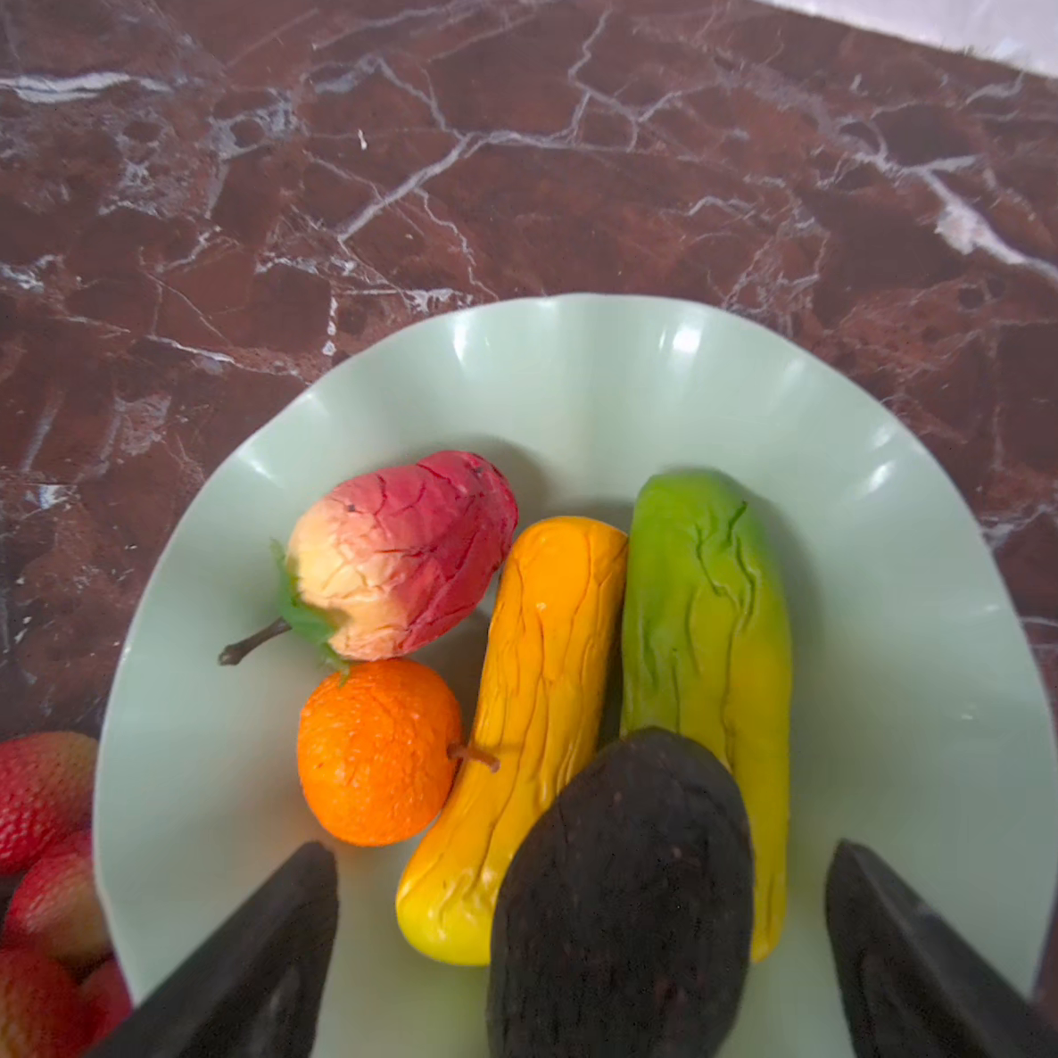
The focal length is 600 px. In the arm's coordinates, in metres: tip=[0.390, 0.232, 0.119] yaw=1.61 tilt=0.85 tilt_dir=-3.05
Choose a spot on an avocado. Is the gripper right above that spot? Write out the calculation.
Avocado: at (624, 899)
Spot straight below the gripper: (578, 852)
Error right in the image: about 0.009 m
Error up in the image: about -0.007 m
Image right, in the arm's axes = (cos(yaw), sin(yaw)) = (cos(1.61), sin(1.61)) = (-0.039, 0.999)
Image up, in the arm's axes = (-sin(yaw), cos(yaw)) = (-0.999, -0.039)
Move = error right * image right + error up * image up = 0.009 * (-0.039, 0.999) + (-0.007) * (-0.999, -0.039) = (0.007, 0.009) m
Goal = tip + move = (0.390, 0.232) + (0.007, 0.009) = (0.397, 0.241) m
Length of the move = sqrt(0.007^2 + 0.009^2) = 0.011 m
Lined up (within 0.02 m)? 0.011 < 0.02, so yes
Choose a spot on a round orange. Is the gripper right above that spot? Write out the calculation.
Round orange: at (380, 725)
Spot straight below the gripper: (578, 852)
Error right in the image: about -0.053 m
Error up in the image: about 0.025 m
Image right, in the arm's axes = (cos(yaw), sin(yaw)) = (cos(1.61), sin(1.61)) = (-0.039, 0.999)
Image up, in the arm's axes = (-sin(yaw), cos(yaw)) = (-0.999, -0.039)
Move = error right * image right + error up * image up = -0.053 * (-0.039, 0.999) + 0.025 * (-0.999, -0.039) = (-0.023, -0.054) m
Goal = tip + move = (0.390, 0.232) + (-0.023, -0.054) = (0.367, 0.178) m
Length of the move = sqrt((-0.023)^2 + (-0.054)^2) = 0.059 m
Lined up (within 0.02 m)? 0.059 >= 0.02, so no
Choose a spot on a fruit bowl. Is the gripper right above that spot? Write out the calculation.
Fruit bowl: at (594, 391)
Spot straight below the gripper: (578, 852)
Error right in the image: about 0.005 m
Error up in the image: about 0.121 m
Image right, in the arm's axes = (cos(yaw), sin(yaw)) = (cos(1.61), sin(1.61)) = (-0.039, 0.999)
Image up, in the arm's axes = (-sin(yaw), cos(yaw)) = (-0.999, -0.039)
Move = error right * image right + error up * image up = 0.005 * (-0.039, 0.999) + 0.121 * (-0.999, -0.039) = (-0.121, 0.000) m
Goal = tip + move = (0.390, 0.232) + (-0.121, 0.000) = (0.269, 0.232) m
Length of the move = sqrt((-0.121)^2 + 0.000^2) = 0.121 m
Lined up (within 0.02 m)? 0.121 >= 0.02, so no
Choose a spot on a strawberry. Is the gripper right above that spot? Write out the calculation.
Strawberry: at (18, 796)
Spot straight below the gripper: (578, 852)
Error right in the image: about -0.163 m
Error up in the image: about 0.010 m
Image right, in the arm's axes = (cos(yaw), sin(yaw)) = (cos(1.61), sin(1.61)) = (-0.039, 0.999)
Image up, in the arm's axes = (-sin(yaw), cos(yaw)) = (-0.999, -0.039)
Move = error right * image right + error up * image up = -0.163 * (-0.039, 0.999) + 0.010 * (-0.999, -0.039) = (-0.004, -0.163) m
Goal = tip + move = (0.390, 0.232) + (-0.004, -0.163) = (0.386, 0.069) m
Length of the move = sqrt((-0.004)^2 + (-0.163)^2) = 0.163 m
Lined up (within 0.02 m)? 0.163 >= 0.02, so no
